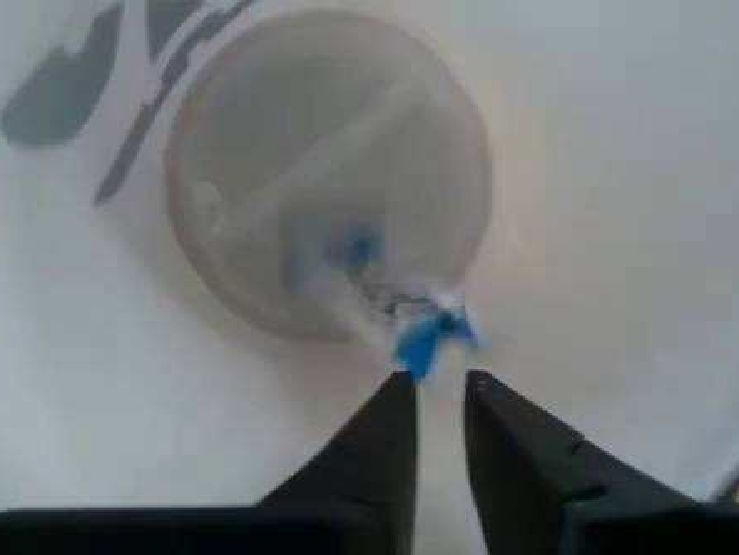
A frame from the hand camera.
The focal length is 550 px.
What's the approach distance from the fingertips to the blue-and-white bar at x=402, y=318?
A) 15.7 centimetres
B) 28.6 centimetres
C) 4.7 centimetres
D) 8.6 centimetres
D
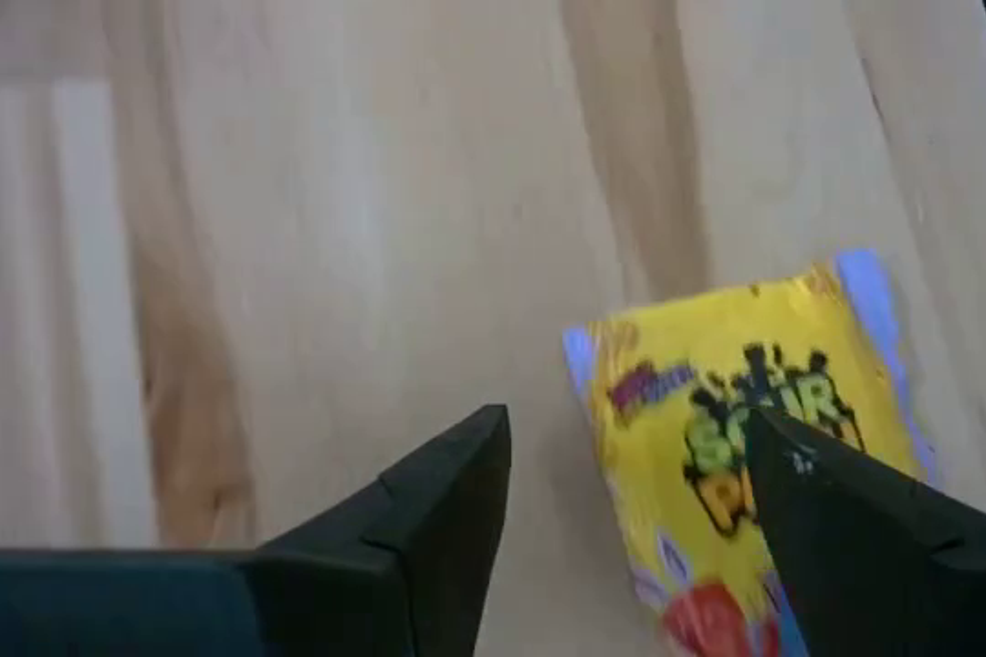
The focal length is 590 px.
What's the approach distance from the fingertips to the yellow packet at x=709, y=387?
1.9 centimetres
